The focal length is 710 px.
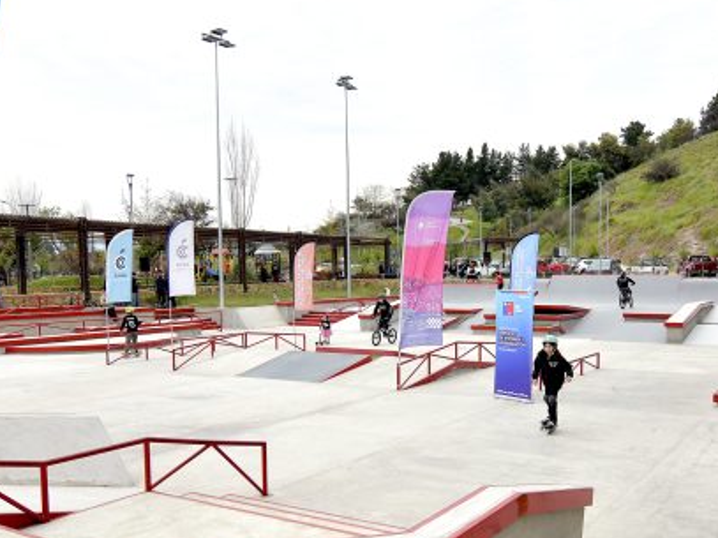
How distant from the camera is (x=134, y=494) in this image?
23.3 feet

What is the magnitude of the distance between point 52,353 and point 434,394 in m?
13.4

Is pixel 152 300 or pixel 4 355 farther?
pixel 152 300

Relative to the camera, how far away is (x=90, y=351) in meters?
22.8

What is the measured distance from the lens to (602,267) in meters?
49.0

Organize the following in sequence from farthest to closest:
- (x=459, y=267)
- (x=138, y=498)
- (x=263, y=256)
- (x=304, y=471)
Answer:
(x=263, y=256) → (x=459, y=267) → (x=304, y=471) → (x=138, y=498)

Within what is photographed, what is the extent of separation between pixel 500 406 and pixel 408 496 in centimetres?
602

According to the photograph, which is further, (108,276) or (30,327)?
(30,327)

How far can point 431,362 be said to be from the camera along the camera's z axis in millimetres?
18341

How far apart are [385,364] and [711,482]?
10999mm

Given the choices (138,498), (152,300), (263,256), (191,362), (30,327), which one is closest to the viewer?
(138,498)

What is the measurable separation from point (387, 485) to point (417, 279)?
740 cm

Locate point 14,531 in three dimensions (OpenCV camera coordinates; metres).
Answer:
(-2.59, 2.00, 5.44)

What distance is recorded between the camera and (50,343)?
77.8ft

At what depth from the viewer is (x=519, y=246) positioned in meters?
14.1

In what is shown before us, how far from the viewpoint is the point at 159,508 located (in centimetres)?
634

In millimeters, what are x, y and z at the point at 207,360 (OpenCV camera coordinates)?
(-4515, 2812, 21603)

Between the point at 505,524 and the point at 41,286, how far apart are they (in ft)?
169

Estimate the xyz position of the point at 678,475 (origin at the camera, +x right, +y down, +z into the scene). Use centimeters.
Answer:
(429, 277, 901)

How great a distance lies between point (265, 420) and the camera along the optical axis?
1306 centimetres

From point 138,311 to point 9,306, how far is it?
24.9 feet

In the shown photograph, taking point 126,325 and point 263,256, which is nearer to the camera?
point 126,325

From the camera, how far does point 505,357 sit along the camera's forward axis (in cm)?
1416
